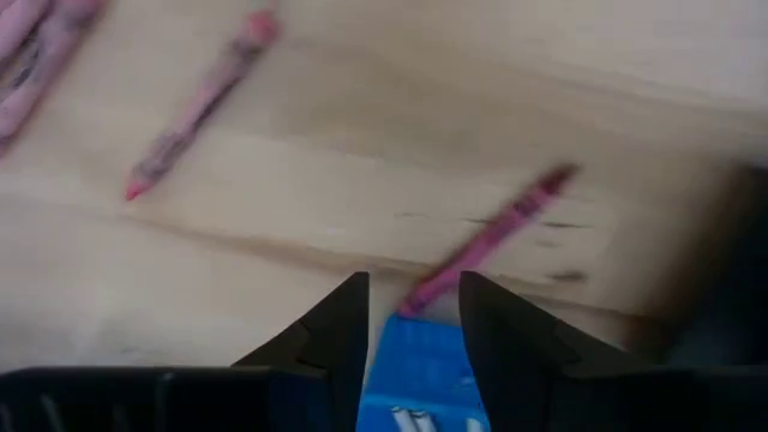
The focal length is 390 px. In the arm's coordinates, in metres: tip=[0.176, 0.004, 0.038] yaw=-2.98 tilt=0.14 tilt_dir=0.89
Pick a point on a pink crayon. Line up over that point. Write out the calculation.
Pink crayon: pixel (523, 209)
Where the gripper would land: (420, 211)
Gap right in the picture ≈ 0.040 m
Gap up in the picture ≈ 0.002 m
Picture right, in the arm's axes = (cos(yaw), sin(yaw)) = (cos(-2.98), sin(-2.98)) = (-0.987, -0.161)
Picture up, in the arm's axes = (-sin(yaw), cos(yaw)) = (0.161, -0.987)
Move = gap right × picture right + gap up × picture up = 0.040 × (-0.987, -0.161) + 0.002 × (0.161, -0.987) = (-0.039, -0.008) m
New position = tip + move = (0.176, 0.004) + (-0.039, -0.008) = (0.137, -0.004) m
Distance to move = √((-0.039)² + (-0.008)²) = 0.040 m
Already lined up (within 0.02 m)? 0.040 ≥ 0.02, so no
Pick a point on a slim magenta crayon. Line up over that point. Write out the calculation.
Slim magenta crayon: pixel (67, 22)
Where the gripper would land: (420, 211)
Gap right in the picture ≈ -0.118 m
Gap up in the picture ≈ 0.067 m
Picture right, in the arm's axes = (cos(yaw), sin(yaw)) = (cos(-2.98), sin(-2.98)) = (-0.987, -0.161)
Picture up, in the arm's axes = (-sin(yaw), cos(yaw)) = (0.161, -0.987)
Move = gap right × picture right + gap up × picture up = -0.118 × (-0.987, -0.161) + 0.067 × (0.161, -0.987) = (0.127, -0.047) m
New position = tip + move = (0.176, 0.004) + (0.127, -0.047) = (0.303, -0.043) m
Distance to move = √(0.127² + (-0.047)²) = 0.135 m
Already lined up (within 0.02 m)? 0.135 ≥ 0.02, so no
